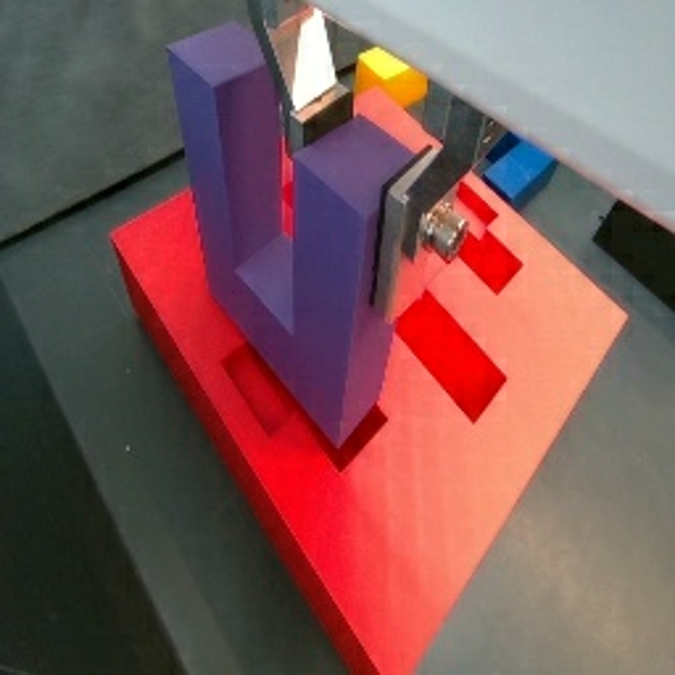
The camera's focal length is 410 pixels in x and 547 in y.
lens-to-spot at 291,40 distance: 0.12 m
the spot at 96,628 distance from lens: 0.15 m
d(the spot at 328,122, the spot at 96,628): 0.16 m
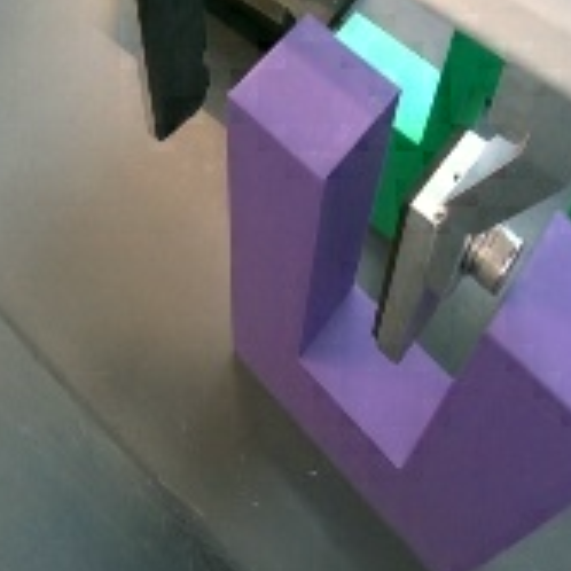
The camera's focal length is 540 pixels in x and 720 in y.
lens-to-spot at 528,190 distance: 0.09 m
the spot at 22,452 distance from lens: 0.16 m
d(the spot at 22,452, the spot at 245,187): 0.09 m
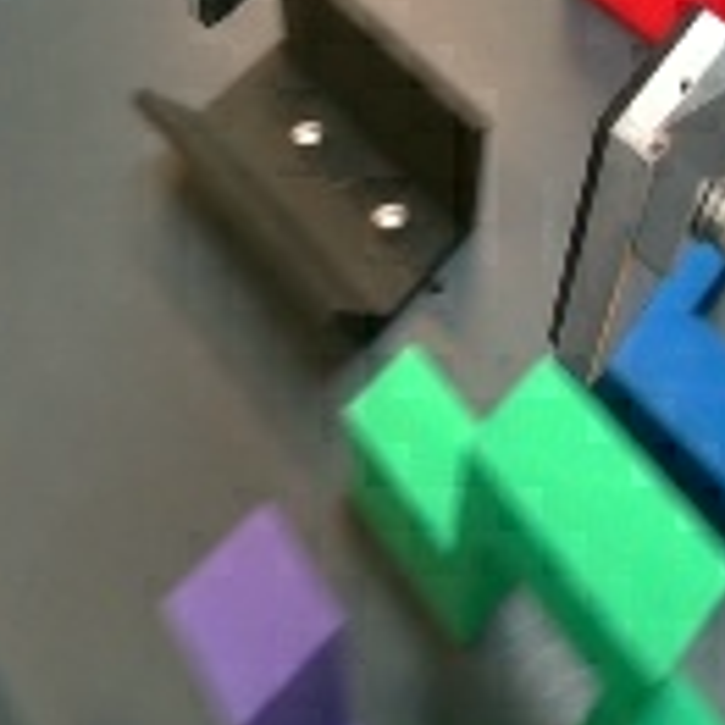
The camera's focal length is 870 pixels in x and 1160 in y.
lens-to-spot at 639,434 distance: 0.31 m
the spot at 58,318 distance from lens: 0.36 m
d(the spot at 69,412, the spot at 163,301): 0.05 m
